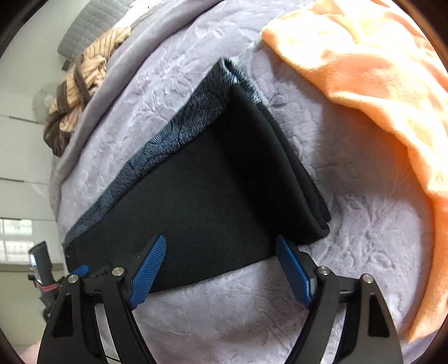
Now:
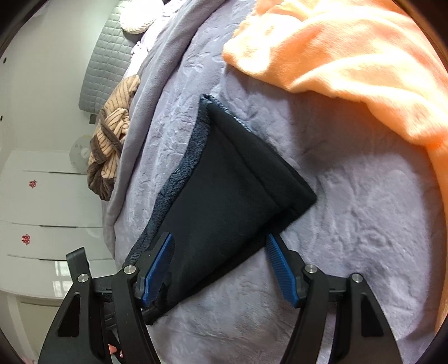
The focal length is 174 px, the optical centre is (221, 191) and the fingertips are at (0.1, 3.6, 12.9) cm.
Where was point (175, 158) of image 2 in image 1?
[155, 123]
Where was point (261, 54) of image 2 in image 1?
[308, 49]
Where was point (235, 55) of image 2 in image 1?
[278, 37]
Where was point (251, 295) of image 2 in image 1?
[241, 298]
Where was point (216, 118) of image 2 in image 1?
[237, 97]
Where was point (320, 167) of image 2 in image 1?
[341, 188]
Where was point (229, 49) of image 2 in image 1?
[272, 28]
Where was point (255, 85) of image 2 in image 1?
[290, 75]
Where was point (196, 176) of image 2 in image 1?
[185, 156]
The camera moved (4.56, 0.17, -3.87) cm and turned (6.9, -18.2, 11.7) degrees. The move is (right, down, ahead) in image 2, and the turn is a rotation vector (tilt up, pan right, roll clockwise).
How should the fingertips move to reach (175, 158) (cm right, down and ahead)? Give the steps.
In image 1: (155, 123)
Lens distortion: too large to triangulate
Estimated depth ≈ 27.9 cm
Right of the camera ≈ -7.7 cm
Down from the camera ≈ -5.4 cm
Offset = (right, down, depth) − fingertips = (-7.7, -5.4, 27.9) − (0.1, 3.6, 12.9) = (-7.8, -9.0, 15.0) cm
Would the fingertips close on that exact spot? no
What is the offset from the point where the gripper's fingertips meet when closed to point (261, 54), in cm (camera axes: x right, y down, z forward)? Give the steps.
In image 1: (308, 49)
Lens distortion: too large to triangulate
Estimated depth ≈ 13.3 cm
Right of the camera ≈ 4.1 cm
Down from the camera ≈ -14.0 cm
Offset = (right, down, depth) − fingertips = (4.1, -14.0, 13.3) − (0.1, 3.6, 12.9) = (4.0, -17.6, 0.4) cm
Would the fingertips close on that exact spot? no
